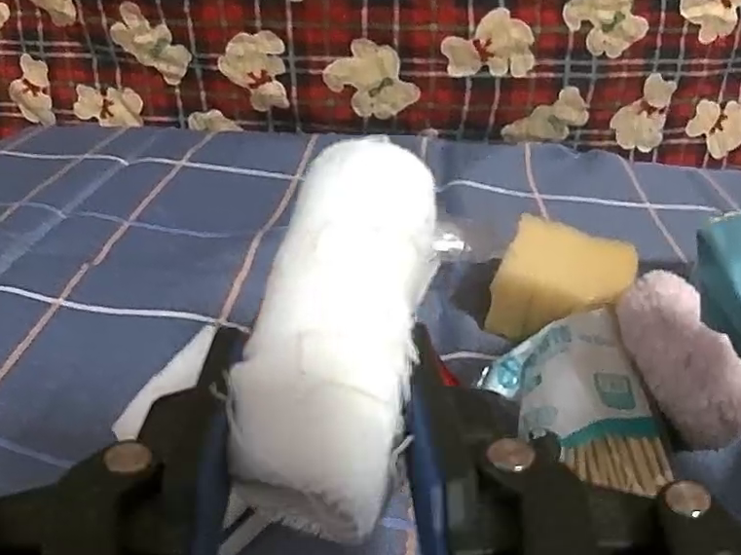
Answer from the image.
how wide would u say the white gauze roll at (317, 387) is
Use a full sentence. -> The white gauze roll at (317, 387) measures 0.028 metres across.
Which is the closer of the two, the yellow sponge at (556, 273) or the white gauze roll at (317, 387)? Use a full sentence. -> The nearer to the camera, of the yellow sponge at (556, 273) and the white gauze roll at (317, 387), is the white gauze roll.
